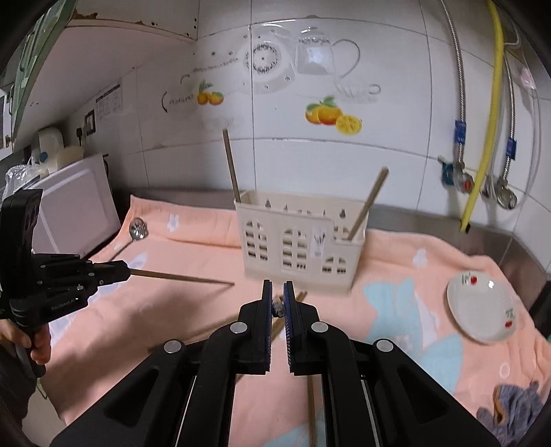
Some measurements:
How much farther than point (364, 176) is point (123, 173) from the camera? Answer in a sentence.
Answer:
Taking point (364, 176) as the reference, point (123, 173) is farther away by 16.7 centimeters.
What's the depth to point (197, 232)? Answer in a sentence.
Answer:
Seen from the camera, point (197, 232) lies at a depth of 45.9 centimeters.
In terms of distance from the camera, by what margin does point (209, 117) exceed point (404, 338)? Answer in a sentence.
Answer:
Seen from the camera, point (209, 117) lies further off than point (404, 338) by about 13.3 centimeters.
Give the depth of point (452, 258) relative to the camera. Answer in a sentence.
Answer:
From the lens, point (452, 258) is about 31.3 centimeters away.
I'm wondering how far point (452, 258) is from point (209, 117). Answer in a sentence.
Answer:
The estimated distance from point (452, 258) to point (209, 117) is 57.4 centimeters.
